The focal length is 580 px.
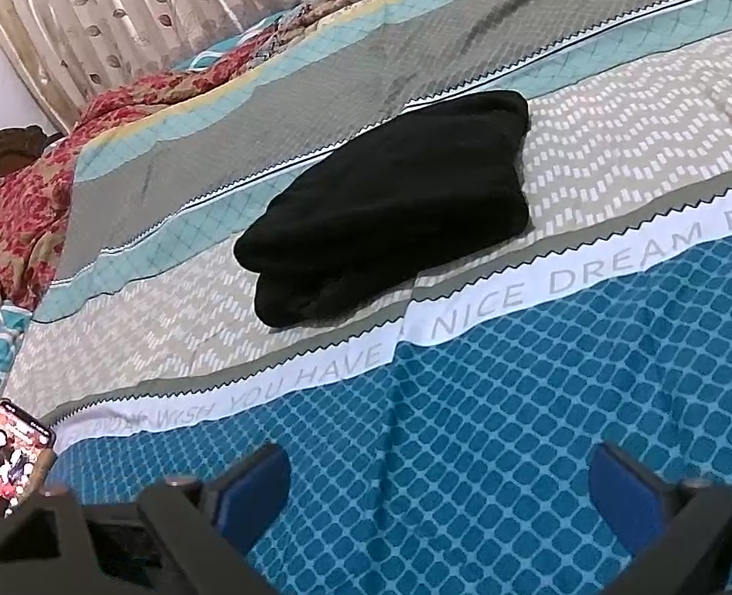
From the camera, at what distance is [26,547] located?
76mm

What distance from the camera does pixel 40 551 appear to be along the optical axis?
7.9 cm

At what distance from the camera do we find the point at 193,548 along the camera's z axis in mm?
75

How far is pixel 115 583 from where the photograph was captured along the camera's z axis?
0.062m

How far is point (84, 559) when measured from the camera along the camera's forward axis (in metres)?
0.068

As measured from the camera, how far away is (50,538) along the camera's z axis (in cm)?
8.2

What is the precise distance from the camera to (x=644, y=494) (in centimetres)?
9.4

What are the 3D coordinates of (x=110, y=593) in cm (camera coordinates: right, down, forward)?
(-3.3, 3.5, 6.0)

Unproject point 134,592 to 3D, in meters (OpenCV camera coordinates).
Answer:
(-0.030, 0.035, 0.061)

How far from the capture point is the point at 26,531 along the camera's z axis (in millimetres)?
78

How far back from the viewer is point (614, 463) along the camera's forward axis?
4.31 inches
